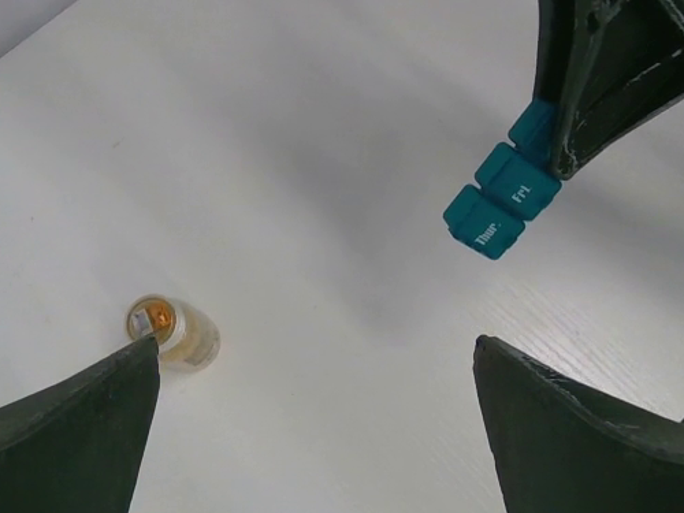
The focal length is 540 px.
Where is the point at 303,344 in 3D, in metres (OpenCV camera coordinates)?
(-0.033, 0.074, 0.448)

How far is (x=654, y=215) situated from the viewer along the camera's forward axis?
472 millimetres

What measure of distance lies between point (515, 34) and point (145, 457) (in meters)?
0.52

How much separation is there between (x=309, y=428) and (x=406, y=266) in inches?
6.30

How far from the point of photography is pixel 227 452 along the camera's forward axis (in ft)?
1.39

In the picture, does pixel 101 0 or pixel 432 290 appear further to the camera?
pixel 101 0

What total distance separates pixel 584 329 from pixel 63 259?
46.4 centimetres

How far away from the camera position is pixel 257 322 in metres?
0.46

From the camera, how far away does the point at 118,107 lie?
537mm

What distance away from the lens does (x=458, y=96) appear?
1.705 feet

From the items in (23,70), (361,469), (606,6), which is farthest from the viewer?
(23,70)

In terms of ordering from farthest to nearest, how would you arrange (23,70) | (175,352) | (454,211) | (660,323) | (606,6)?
(23,70)
(660,323)
(175,352)
(454,211)
(606,6)

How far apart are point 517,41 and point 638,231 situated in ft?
0.71

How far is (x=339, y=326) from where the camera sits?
0.45 metres

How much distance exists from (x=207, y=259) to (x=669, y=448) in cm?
43.9

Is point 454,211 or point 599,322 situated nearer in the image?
point 454,211

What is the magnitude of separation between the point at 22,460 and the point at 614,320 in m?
0.46

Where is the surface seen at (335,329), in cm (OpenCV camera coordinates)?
(-0.6, 6.2, 45.2)

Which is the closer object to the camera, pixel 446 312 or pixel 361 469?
pixel 361 469

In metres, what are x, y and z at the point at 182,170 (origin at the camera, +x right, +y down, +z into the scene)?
(-0.152, -0.082, 0.509)

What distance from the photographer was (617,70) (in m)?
0.26

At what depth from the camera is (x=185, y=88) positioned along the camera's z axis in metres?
0.54

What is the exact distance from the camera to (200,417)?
43.2 cm
